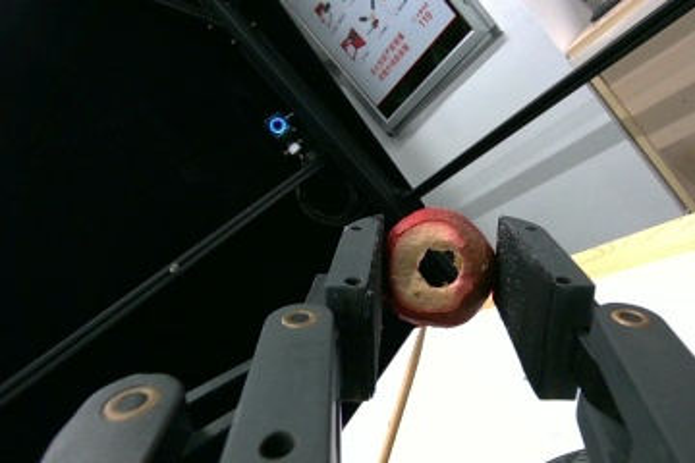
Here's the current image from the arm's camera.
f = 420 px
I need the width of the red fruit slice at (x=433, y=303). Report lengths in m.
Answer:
Approx. 0.027m.
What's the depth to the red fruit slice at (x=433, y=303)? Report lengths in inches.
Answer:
Approx. 4.2in.
